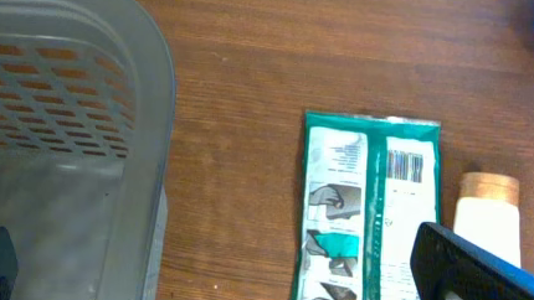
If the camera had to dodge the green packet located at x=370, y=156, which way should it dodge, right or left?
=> left
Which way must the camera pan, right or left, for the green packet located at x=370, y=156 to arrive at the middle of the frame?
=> right
